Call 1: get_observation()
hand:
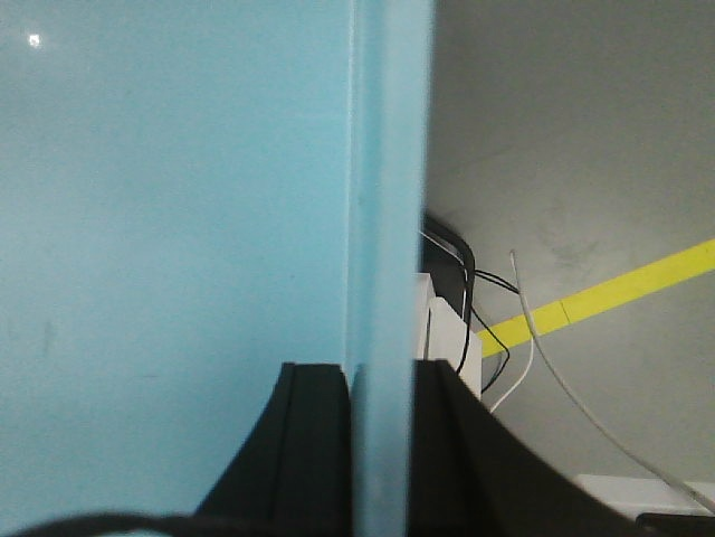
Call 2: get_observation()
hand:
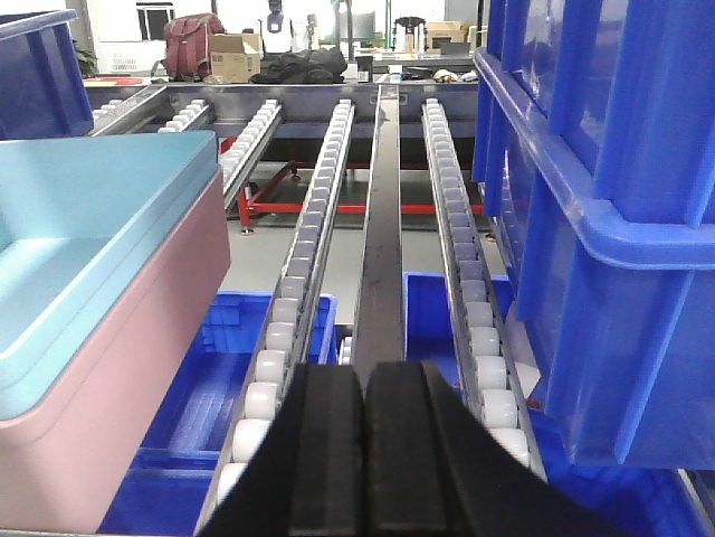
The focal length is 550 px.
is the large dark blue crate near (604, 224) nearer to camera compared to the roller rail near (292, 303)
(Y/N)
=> Y
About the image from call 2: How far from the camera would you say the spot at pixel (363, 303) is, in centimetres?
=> Roughly 47.1 cm.
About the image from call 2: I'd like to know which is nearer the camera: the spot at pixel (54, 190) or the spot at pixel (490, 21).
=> The spot at pixel (54, 190) is nearer.
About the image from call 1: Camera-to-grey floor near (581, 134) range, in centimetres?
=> It's 95.5 cm away.
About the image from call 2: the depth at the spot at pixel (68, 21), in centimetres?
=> Its depth is about 83.7 cm.
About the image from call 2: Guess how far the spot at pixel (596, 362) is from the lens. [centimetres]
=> Close to 29.3 cm.
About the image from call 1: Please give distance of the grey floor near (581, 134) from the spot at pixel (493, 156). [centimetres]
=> It comes to 14.8 cm.
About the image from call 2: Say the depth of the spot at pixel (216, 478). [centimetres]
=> That's 33.7 cm.
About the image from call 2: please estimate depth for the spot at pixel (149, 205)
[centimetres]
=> About 34.7 cm from the camera.
